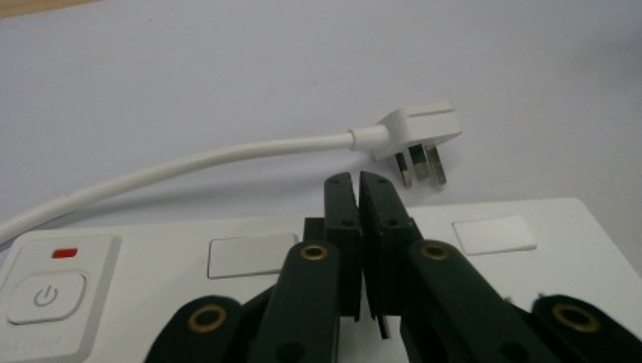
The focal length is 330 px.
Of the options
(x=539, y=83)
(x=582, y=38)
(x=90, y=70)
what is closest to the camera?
(x=90, y=70)

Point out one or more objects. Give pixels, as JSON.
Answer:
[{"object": "cord", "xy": [188, 162]}]

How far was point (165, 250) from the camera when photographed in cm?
10.8

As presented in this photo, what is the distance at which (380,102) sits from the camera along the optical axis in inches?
8.18

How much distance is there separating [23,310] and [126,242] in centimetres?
3.0

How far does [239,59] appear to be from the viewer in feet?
0.73

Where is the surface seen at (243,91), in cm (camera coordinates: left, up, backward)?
(4.8, 5.6, -20.3)

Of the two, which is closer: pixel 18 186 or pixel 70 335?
pixel 70 335

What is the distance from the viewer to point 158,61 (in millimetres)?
215

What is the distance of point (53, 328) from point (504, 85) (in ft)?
0.89

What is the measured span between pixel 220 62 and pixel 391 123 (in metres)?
0.13

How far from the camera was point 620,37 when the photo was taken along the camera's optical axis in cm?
29.8

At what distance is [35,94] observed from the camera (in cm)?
18.6

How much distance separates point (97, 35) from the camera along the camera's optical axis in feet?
0.75

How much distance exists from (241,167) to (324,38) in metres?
0.14

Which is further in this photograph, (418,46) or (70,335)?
(418,46)

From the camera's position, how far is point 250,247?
0.11 metres

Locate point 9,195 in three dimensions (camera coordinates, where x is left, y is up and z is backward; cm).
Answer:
(13.7, -0.6, -14.4)
